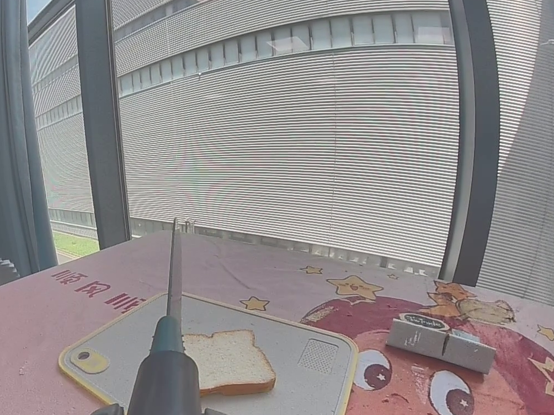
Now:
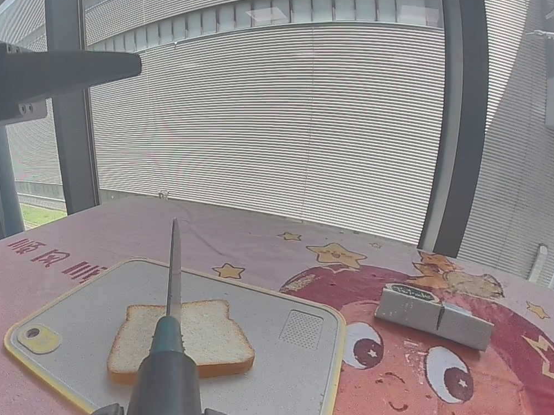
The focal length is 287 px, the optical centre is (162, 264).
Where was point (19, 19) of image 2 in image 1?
[53, 51]
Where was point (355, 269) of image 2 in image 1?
[371, 301]
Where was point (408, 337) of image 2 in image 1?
[415, 362]
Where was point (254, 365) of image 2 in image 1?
[275, 385]
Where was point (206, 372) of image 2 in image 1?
[232, 390]
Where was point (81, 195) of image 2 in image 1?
[112, 223]
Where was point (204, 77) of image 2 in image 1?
[229, 115]
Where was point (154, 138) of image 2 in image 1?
[182, 172]
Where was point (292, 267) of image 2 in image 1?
[313, 300]
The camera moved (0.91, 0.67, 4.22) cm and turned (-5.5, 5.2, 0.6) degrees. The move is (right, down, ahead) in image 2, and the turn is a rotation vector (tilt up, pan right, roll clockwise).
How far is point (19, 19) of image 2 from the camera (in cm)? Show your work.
In image 1: (53, 51)
Lens distortion: too large to triangulate
Depth ≈ 124.1 cm
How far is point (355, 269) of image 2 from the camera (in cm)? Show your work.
In image 1: (371, 301)
Lens distortion: too large to triangulate
Depth ≈ 31.8 cm
